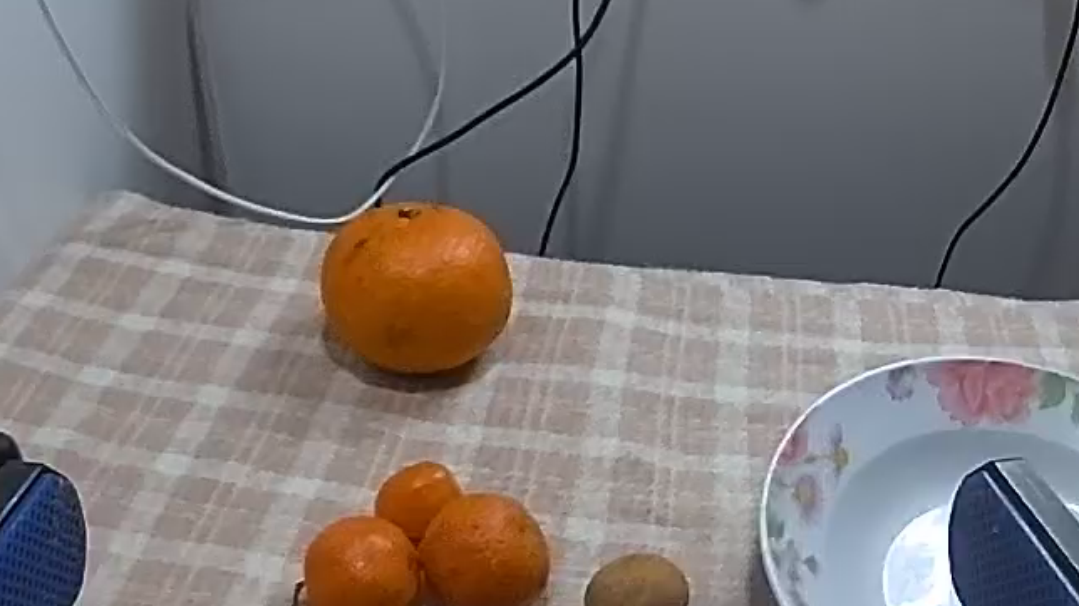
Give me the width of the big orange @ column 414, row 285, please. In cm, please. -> approx. 7.3 cm
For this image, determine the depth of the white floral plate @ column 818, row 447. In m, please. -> approx. 0.322 m
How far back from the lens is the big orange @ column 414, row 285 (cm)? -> approx. 37.2 cm
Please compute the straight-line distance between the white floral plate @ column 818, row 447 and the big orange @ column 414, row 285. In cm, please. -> approx. 15.4 cm
